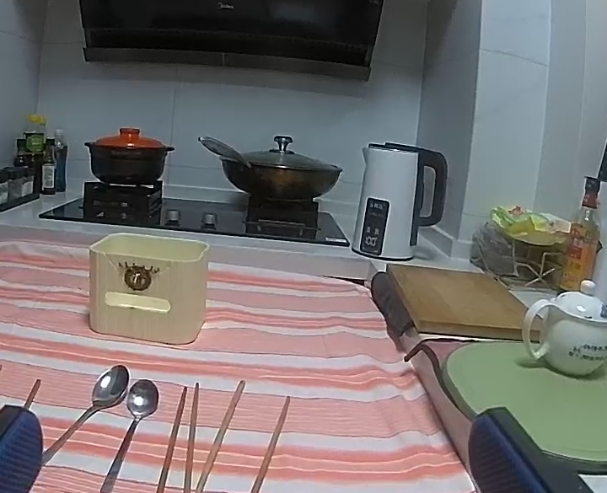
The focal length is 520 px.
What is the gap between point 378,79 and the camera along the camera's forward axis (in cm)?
159.0

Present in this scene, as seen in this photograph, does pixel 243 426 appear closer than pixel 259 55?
Yes

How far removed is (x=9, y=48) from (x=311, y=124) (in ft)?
3.17

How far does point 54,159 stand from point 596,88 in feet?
4.97

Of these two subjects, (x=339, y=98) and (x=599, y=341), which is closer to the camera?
(x=599, y=341)

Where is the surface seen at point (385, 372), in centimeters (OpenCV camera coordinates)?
(11.3, 16.9, 68.5)

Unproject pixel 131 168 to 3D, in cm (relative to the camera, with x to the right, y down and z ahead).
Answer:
(-44.5, -20.5, 129.3)

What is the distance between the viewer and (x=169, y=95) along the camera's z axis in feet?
5.13

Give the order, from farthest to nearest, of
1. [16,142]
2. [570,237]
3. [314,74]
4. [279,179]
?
1. [314,74]
2. [16,142]
3. [279,179]
4. [570,237]

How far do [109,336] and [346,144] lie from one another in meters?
1.11

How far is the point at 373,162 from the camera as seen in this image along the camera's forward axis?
109.7 centimetres

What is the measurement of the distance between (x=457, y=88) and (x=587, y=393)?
943mm

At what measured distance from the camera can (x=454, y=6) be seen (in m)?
1.27

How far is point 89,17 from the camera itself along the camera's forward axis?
133.5 centimetres

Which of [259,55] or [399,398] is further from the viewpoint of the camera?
[259,55]

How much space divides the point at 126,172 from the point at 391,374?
36.16 inches

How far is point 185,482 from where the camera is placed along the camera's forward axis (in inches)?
16.50

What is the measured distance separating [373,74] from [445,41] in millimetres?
295

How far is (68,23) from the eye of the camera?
58.36 inches

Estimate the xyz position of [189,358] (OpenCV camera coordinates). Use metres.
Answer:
(-0.153, 0.152, 0.676)

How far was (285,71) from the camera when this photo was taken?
1569 mm

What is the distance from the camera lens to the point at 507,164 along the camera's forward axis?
116.8 cm

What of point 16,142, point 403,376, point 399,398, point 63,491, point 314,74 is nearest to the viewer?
point 63,491
